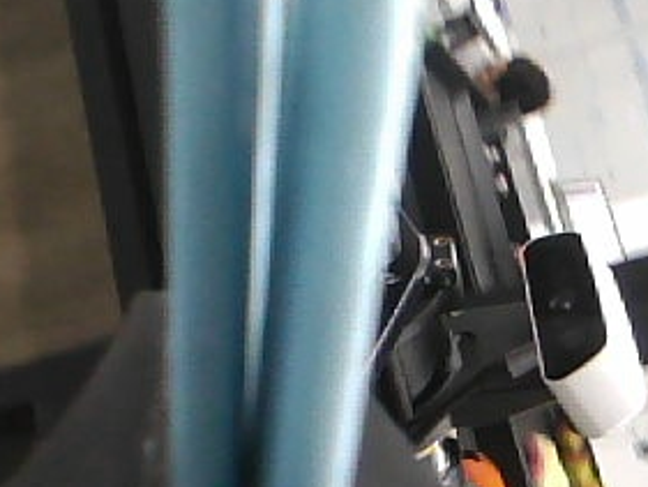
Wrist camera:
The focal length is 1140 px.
Tell me: point (243, 40) or point (114, 402), which is nearer the camera? Answer: Closer: point (243, 40)
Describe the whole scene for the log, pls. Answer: Two blurry light blue bar-like shapes run from top to bottom close to the camera. Behind them on the right are black equipment, a white device with a black front, and someone's dark-haired head further back, all tilted. The left side is mostly dark grey and black, with a brownish surface at the edge.
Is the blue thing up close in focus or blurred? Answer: It's blurred.
Please tell me the depth of the point at (275, 40) as seen from the camera. Answer: About 2.5 in from the camera.
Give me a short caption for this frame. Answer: Blurry blue bars fill the foreground of a tilted indoor view with dark equipment behind them.
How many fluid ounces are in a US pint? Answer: A US pint is 16 US fluid ounces.
